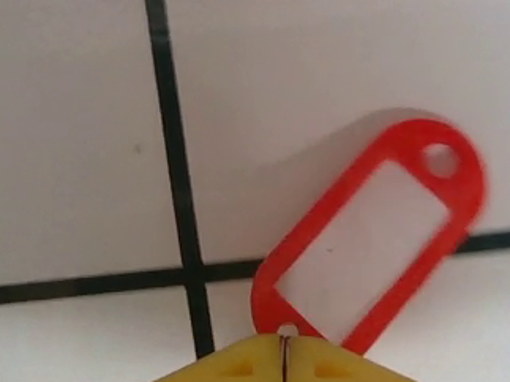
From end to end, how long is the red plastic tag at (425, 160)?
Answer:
1.8 in
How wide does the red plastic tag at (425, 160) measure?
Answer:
0.9 in
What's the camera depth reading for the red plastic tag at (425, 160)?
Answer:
4.3 in
